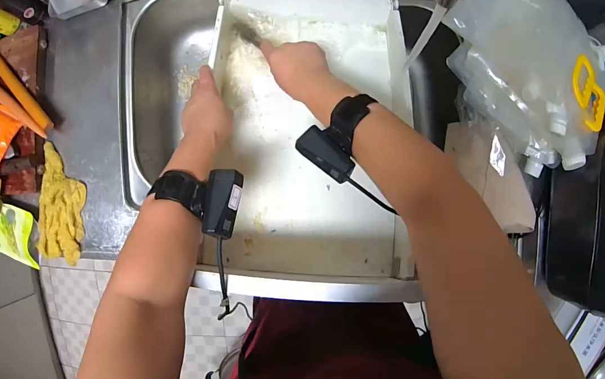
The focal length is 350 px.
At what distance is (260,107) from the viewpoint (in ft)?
1.795

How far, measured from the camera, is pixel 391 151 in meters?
0.371

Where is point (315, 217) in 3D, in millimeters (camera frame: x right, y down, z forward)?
(20, 41, 513)

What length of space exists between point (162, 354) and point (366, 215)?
350 mm

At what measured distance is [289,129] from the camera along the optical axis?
21.42 inches

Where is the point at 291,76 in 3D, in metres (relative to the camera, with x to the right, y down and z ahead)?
(-0.013, -0.151, 0.447)

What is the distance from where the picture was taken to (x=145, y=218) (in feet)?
1.043

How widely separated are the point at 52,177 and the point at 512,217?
2.726ft

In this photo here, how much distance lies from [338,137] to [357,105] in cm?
4.3

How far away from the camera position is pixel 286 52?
0.452 meters

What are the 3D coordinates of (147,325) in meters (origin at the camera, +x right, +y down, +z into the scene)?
(-0.123, 0.116, 0.251)

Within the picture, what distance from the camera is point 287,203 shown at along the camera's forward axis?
51.7 cm

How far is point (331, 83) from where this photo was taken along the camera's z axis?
1.422 feet

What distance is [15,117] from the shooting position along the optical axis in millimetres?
471

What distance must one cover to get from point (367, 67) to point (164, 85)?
0.425 m

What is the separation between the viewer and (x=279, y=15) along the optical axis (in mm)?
553

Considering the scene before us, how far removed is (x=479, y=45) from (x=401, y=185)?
232 millimetres
